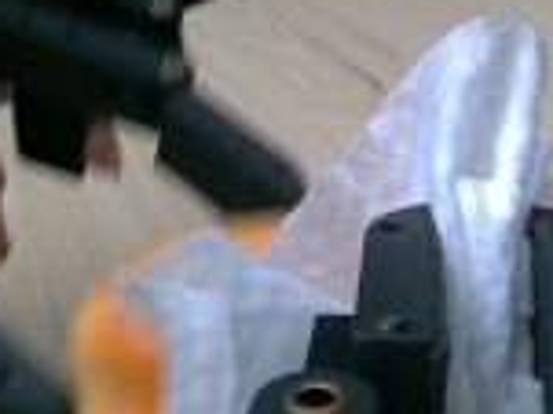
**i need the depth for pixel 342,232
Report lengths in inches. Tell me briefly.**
Somewhere near 4.8 inches.

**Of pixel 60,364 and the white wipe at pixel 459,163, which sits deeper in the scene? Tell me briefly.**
That would be pixel 60,364.

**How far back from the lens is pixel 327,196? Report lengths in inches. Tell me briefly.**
It's 5.0 inches away.

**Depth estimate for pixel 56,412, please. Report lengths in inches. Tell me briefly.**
5.1 inches or so.

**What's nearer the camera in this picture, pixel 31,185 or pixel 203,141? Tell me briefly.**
Pixel 203,141 is closer.

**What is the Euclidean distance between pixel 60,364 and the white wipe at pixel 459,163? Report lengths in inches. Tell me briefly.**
~9.3 inches

